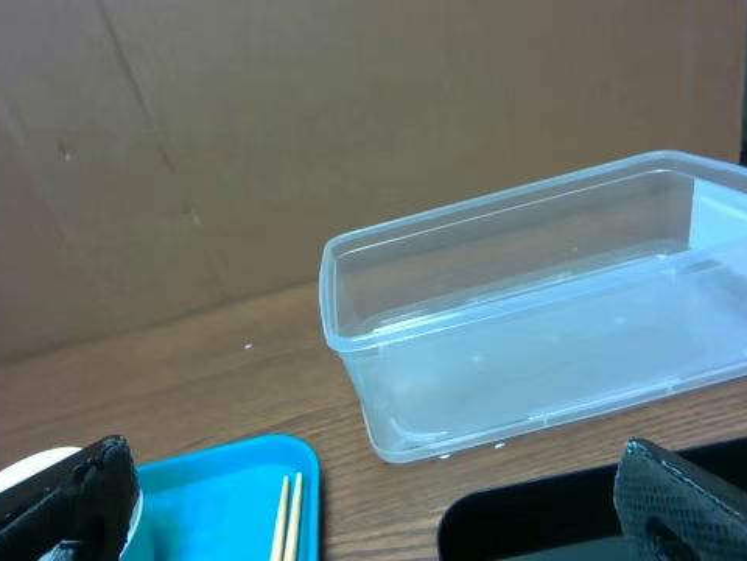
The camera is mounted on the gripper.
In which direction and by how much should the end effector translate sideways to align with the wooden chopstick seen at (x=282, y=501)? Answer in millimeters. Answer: 61 millimetres to the left
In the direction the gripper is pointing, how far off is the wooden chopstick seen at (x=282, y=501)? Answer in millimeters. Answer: 166 millimetres
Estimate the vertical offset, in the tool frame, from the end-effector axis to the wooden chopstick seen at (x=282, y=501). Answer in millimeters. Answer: 197 millimetres down
